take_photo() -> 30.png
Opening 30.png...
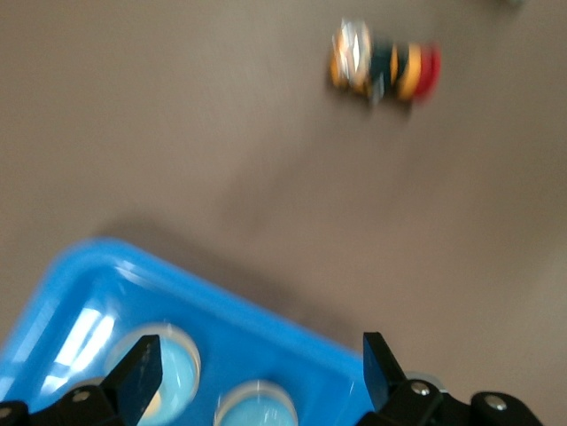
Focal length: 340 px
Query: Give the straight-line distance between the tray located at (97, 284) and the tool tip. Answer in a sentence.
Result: It measures 0.140 metres.
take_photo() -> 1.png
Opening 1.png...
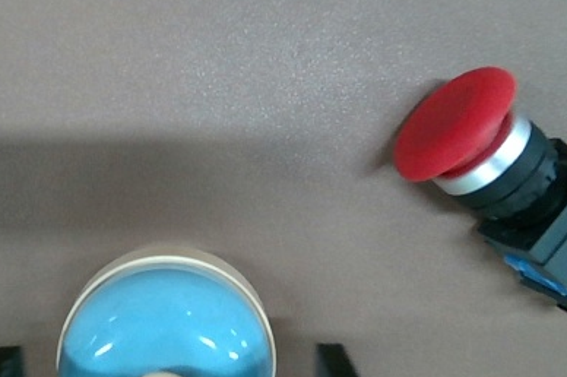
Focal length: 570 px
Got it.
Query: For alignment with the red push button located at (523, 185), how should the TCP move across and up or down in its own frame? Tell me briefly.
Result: 0.090 metres to the right and 0.055 metres up.
